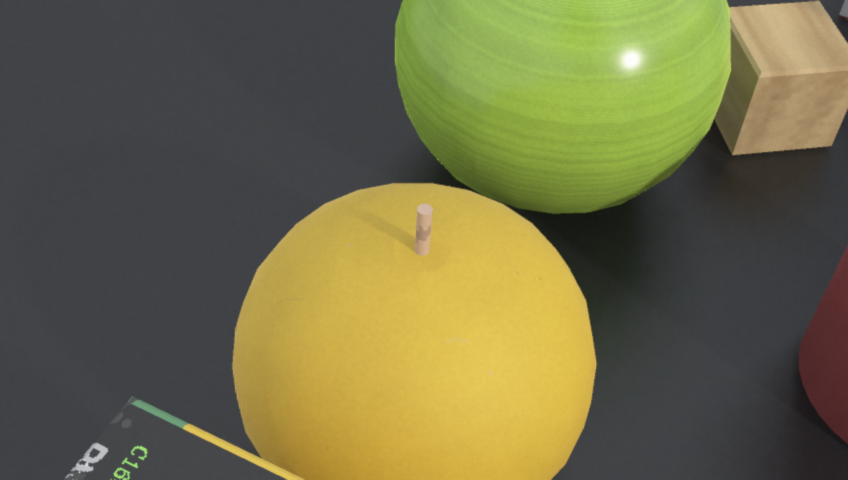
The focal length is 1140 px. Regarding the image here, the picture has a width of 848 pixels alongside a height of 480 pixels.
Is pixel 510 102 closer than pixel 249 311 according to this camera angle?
No

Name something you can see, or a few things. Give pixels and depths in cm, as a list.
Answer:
- block (783, 79): 28.8 cm

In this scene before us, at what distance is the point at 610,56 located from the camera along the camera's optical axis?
237mm

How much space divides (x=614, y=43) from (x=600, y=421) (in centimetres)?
8.1

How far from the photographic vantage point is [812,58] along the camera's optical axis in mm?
291

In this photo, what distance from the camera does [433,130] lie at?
26.0 centimetres

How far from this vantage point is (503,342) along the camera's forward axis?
18.9 centimetres

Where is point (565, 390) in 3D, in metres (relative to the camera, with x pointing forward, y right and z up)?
(0.197, 0.024, -0.026)

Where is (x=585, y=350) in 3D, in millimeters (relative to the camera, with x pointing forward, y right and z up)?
(204, 29, -20)

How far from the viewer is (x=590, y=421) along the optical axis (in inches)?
9.77

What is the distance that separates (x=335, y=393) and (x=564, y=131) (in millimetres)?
86

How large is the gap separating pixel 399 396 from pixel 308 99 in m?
0.147

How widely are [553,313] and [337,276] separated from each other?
0.038 meters

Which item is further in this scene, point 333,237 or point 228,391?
point 228,391

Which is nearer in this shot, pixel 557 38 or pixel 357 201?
pixel 357 201

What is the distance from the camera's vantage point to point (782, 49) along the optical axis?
29.2 cm

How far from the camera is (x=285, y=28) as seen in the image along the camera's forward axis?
13.16 inches

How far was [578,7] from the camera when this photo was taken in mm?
236
